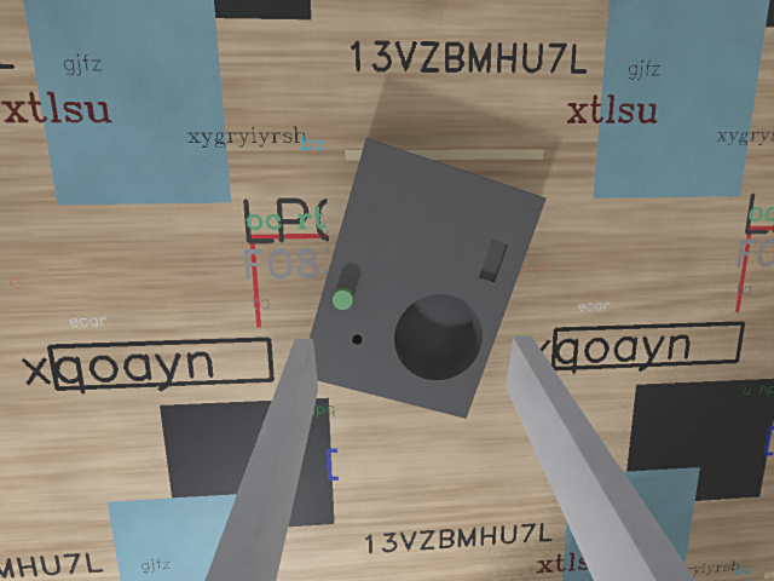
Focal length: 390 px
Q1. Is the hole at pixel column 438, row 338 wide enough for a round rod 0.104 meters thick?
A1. Nope

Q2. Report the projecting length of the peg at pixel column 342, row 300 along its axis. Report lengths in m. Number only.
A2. 0.009

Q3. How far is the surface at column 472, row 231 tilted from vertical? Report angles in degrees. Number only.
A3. 90

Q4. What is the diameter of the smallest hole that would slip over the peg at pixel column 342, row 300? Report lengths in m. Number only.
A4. 0.010

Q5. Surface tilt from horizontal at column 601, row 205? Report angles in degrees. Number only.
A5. 0

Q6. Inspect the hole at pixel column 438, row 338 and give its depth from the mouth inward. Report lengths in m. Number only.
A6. 0.020

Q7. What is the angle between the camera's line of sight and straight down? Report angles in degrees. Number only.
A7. 11

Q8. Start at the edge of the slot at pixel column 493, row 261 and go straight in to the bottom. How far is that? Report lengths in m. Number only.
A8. 0.003

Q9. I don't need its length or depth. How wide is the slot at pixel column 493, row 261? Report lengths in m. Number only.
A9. 0.009

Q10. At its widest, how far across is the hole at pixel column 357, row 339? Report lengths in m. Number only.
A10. 0.006

